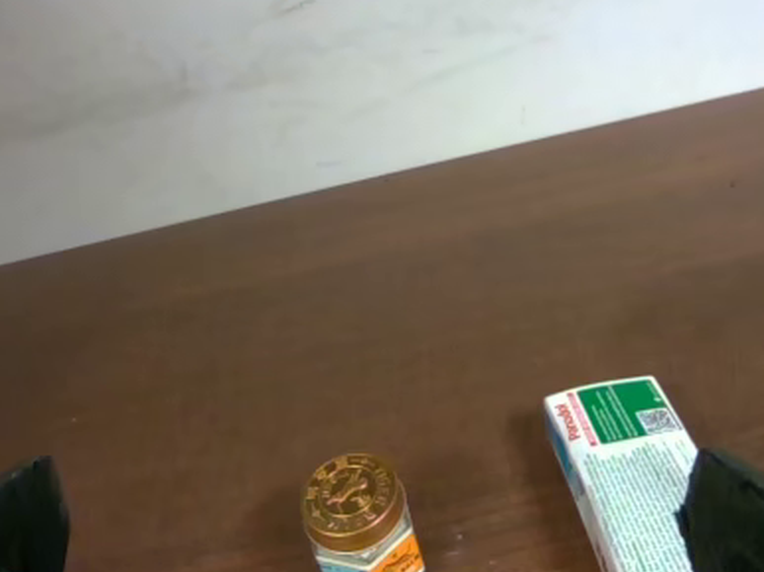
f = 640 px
**Moving the box seen at column 618, row 434 away from the photo's centre by pulling: which side is the puller on, left or right?**
Right

**Starting from the centre of the picture, which direction leads toward the box seen at column 618, row 434, right or left?**
Right

